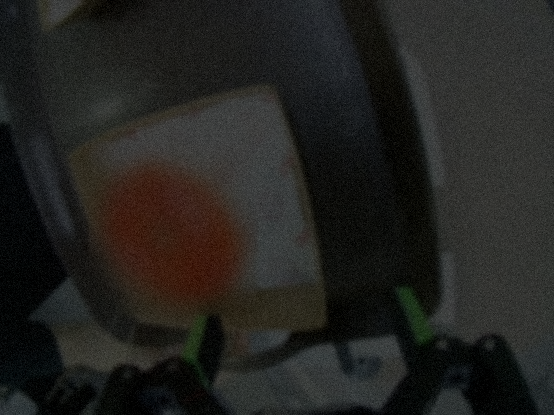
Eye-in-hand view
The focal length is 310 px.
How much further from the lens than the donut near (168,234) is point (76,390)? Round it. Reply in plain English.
Seen from the camera, point (76,390) lies further off than the donut near (168,234) by about 258 cm.
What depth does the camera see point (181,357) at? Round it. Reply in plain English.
In this image, the depth of point (181,357) is roughly 10 cm.
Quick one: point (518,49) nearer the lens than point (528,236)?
yes
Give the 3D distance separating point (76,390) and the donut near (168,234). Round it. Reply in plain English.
The distance of point (76,390) from the donut near (168,234) is about 406 cm.
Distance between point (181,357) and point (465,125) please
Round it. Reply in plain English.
A string stretched from point (181,357) to point (465,125) would measure 39 cm.
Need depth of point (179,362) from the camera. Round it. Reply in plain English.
The image puts point (179,362) at a depth of 9 cm.
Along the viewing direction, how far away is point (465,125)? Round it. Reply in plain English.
Along the camera's viewing axis, point (465,125) is 33 cm out.
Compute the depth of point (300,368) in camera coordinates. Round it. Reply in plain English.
In this image, the depth of point (300,368) is roughly 55 cm.
